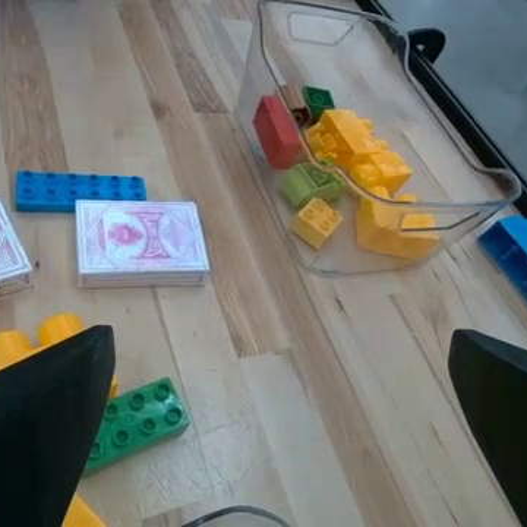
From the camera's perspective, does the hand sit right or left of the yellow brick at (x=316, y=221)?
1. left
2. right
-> 1
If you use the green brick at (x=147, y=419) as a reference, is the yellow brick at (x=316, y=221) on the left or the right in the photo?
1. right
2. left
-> 1
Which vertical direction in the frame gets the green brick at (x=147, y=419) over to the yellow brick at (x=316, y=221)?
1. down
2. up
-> 2
